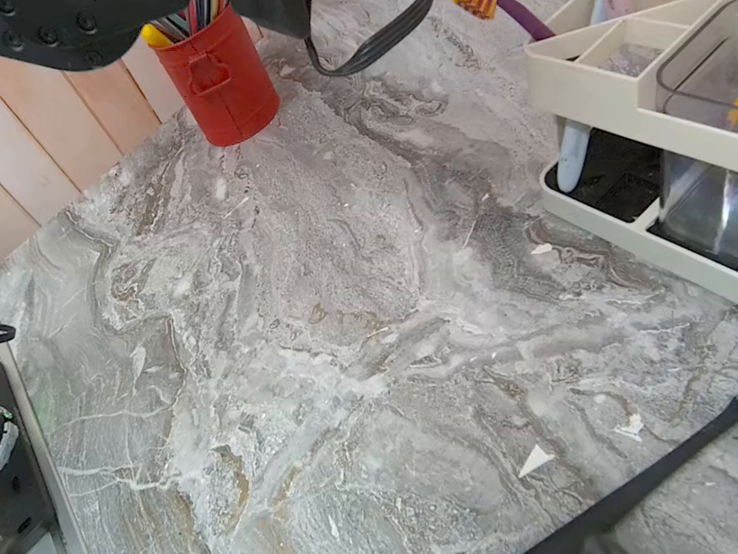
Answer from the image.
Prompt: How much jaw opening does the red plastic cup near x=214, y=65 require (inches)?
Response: 3.4 inches

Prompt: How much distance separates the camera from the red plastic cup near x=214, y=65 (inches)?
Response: 21.7 inches

